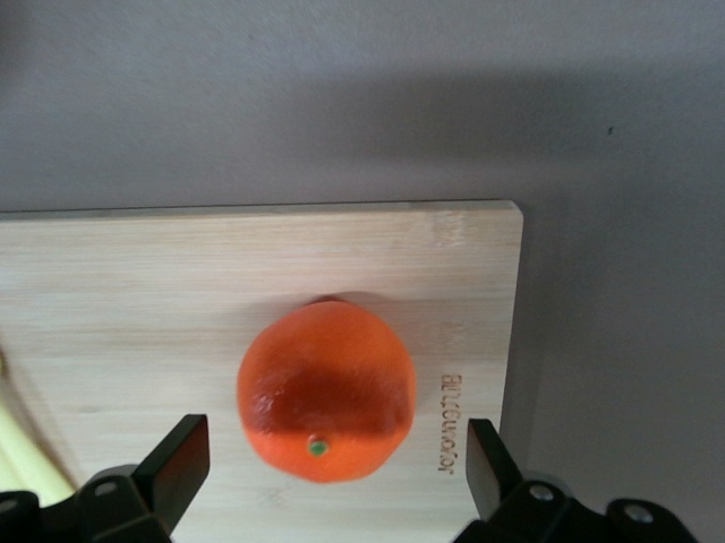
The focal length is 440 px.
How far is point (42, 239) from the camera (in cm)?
19.8
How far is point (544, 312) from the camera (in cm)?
21.8
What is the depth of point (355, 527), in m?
0.27
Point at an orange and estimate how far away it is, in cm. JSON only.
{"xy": [325, 381], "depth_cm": 16.2}
